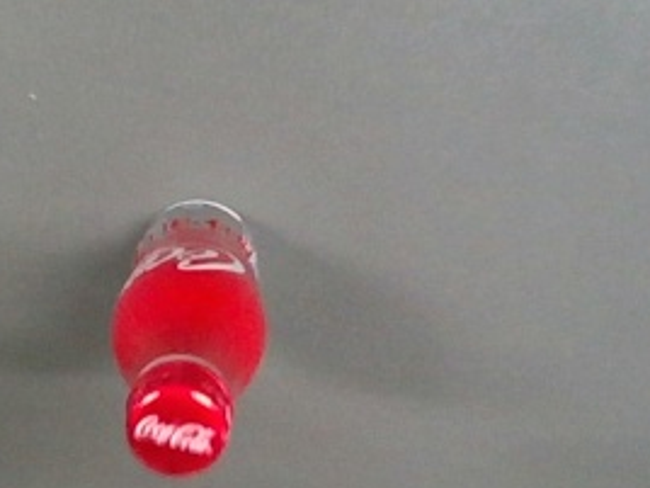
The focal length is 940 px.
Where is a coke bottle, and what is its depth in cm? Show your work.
Location: (187, 314)
Endpoints: (116, 348), (265, 326)
Span in the image = sqrt((265 - 116)**2 + (348 - 326)**2) = 151 px
Physical span ~ 4.8 cm
Depth = focal length * physical span / span in the image = 940 * 4.8 / 151 = 29.9 cm
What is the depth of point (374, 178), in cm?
40.6
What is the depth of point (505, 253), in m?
0.417
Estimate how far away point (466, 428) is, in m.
0.441
